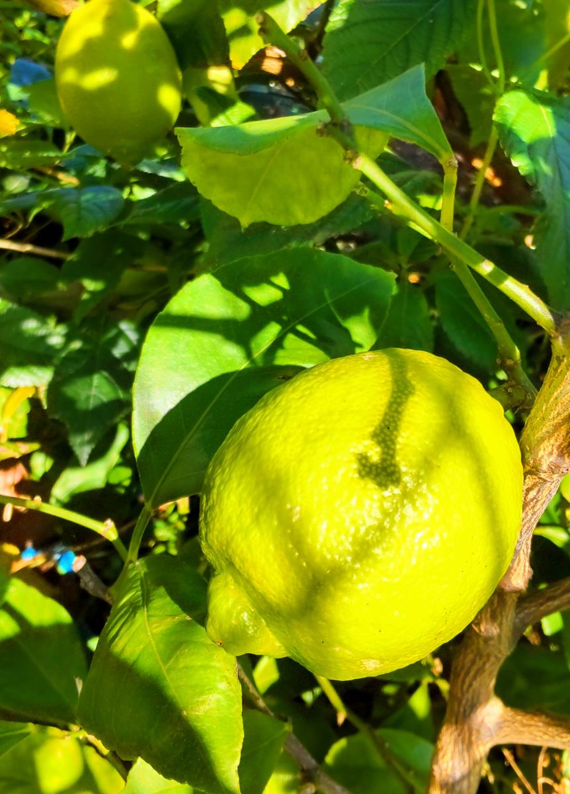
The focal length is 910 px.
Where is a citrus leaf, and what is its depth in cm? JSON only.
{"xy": [303, 154], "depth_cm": 20.9}
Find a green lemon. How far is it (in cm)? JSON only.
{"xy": [360, 513], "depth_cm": 20.1}
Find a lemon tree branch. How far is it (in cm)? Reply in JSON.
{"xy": [396, 193], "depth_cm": 19.1}
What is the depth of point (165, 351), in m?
0.272
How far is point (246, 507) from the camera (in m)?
0.209
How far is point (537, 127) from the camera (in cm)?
25.1
